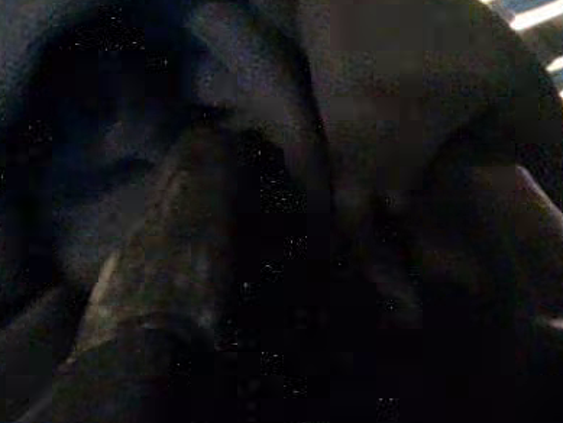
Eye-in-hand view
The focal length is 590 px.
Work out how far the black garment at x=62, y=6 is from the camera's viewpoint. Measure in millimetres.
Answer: I'd estimate 68 mm.
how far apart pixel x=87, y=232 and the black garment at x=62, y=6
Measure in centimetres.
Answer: Roughly 3.7 cm.
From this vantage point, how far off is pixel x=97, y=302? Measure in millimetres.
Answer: Pixel x=97, y=302 sits about 61 mm away.
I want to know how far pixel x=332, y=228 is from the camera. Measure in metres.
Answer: The camera is 0.089 m from pixel x=332, y=228.
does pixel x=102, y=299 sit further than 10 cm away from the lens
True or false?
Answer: False.
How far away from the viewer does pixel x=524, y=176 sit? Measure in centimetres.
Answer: 8.0 cm or so.
